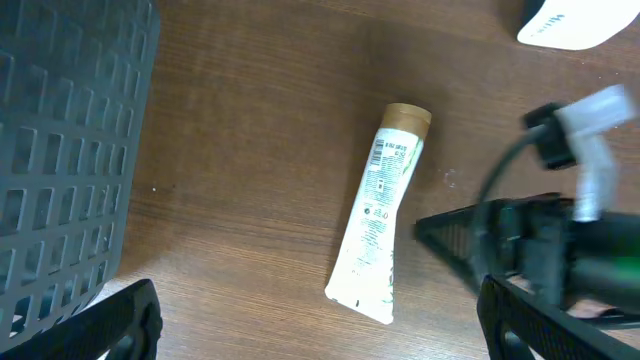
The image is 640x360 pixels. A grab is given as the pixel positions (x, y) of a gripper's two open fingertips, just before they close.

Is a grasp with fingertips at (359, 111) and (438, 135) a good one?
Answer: No

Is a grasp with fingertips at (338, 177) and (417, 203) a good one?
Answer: Yes

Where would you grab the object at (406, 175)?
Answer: [[342, 202], [400, 214]]

